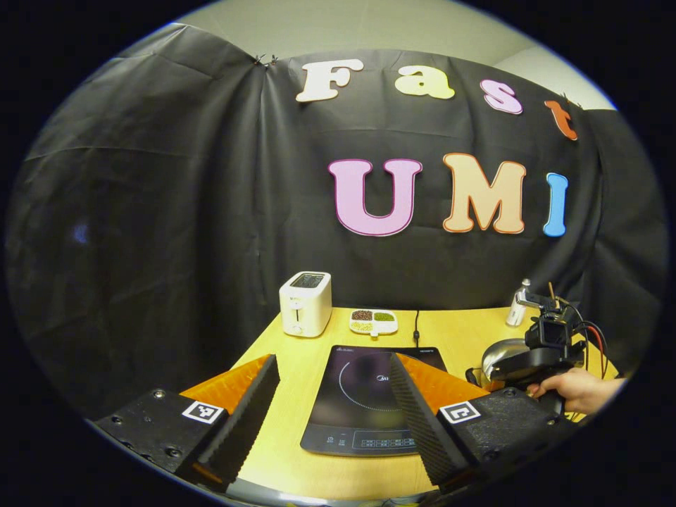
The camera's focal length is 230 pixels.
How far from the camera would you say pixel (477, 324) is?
about 63.5 centimetres
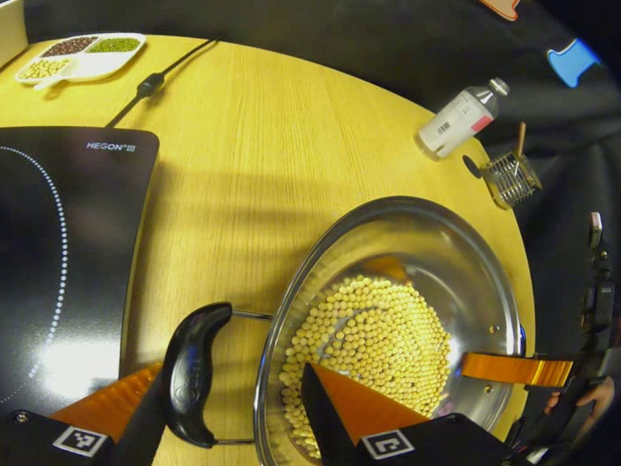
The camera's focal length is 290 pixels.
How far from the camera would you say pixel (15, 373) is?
about 6.7 centimetres
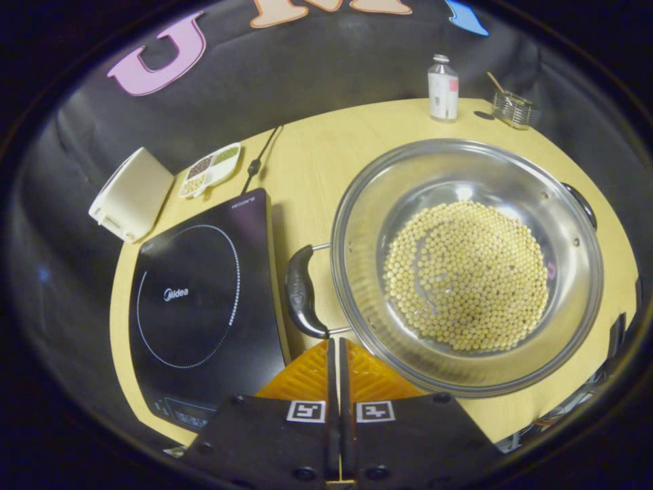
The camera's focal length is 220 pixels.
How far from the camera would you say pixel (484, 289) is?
about 17.4 centimetres
